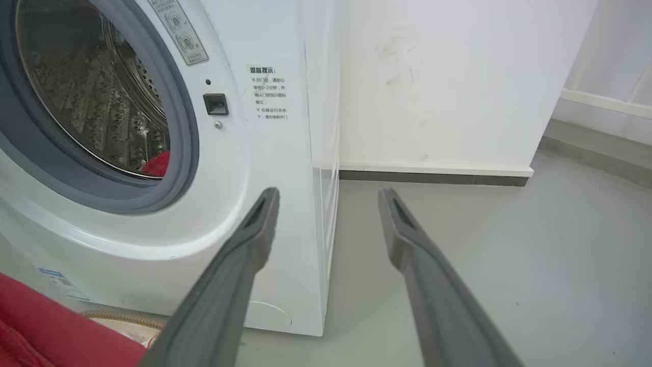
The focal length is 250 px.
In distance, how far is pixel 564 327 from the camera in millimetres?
502

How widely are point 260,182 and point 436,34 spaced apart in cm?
69.1

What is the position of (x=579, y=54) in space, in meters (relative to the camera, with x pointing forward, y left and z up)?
(1.038, -1.128, 0.560)

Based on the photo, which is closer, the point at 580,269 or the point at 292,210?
the point at 292,210

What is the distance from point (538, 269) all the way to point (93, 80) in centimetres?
119.5

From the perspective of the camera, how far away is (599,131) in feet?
3.702

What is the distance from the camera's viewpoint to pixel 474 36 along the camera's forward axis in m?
0.673

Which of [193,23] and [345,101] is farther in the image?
[345,101]

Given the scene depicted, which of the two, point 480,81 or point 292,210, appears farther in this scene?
point 480,81

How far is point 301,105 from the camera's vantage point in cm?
23.2

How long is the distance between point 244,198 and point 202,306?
25.2 cm

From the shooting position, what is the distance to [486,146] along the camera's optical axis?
0.833m

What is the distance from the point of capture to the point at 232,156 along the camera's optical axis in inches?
11.56

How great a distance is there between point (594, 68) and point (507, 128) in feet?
2.382

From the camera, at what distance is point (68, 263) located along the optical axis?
0.456 metres

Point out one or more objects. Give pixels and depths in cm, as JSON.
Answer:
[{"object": "dark skirting strip", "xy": [433, 177], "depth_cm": 93.0}]

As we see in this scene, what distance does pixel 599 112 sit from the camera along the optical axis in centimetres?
109.1

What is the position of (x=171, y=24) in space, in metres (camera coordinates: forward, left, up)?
(0.222, 0.139, 0.142)
